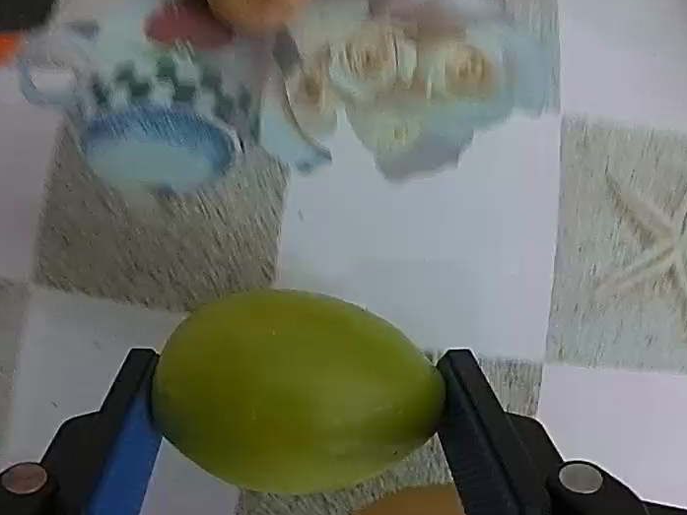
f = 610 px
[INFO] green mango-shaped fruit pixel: (296, 389)
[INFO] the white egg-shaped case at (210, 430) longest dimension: can't see any white egg-shaped case
